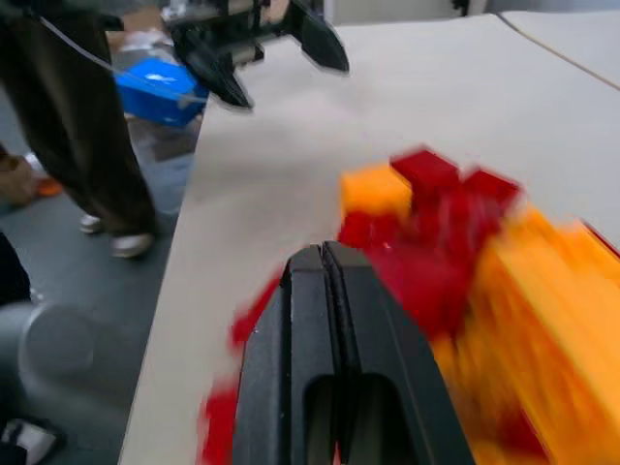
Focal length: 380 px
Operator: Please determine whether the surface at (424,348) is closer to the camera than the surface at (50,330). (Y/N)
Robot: Y
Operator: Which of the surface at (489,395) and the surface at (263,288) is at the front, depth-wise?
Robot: The surface at (489,395)
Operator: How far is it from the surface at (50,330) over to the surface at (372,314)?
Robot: 35.7 cm
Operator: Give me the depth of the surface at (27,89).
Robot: 83.8 cm
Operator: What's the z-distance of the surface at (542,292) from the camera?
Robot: 11.8 cm
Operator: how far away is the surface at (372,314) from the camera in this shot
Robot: 6.6 cm
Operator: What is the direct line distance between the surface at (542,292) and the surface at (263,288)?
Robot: 12.7 cm
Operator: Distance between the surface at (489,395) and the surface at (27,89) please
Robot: 104.8 cm
